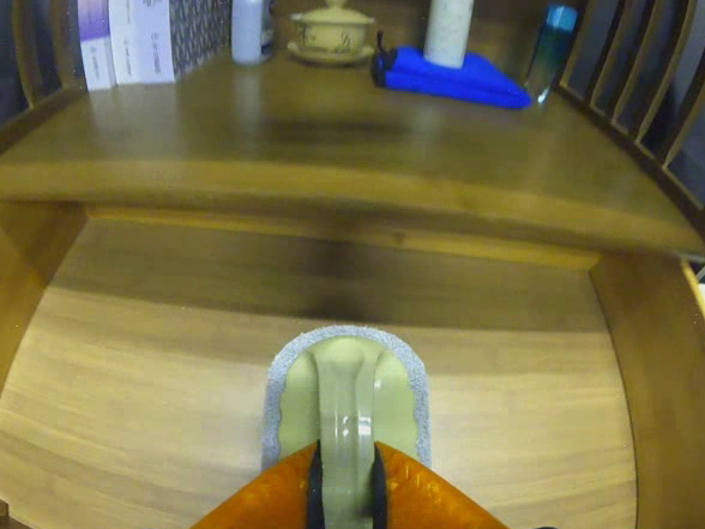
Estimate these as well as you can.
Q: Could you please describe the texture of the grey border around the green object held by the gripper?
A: The grey border looks rough and fuzzy, like a scrubbing pad.
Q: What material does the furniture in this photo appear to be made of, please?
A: Wood
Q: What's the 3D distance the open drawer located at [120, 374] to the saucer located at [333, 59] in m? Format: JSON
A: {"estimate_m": 0.359}
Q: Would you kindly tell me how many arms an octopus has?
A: Eight arms
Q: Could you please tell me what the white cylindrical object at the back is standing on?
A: The white cylindrical object is standing on a folded blue cloth.
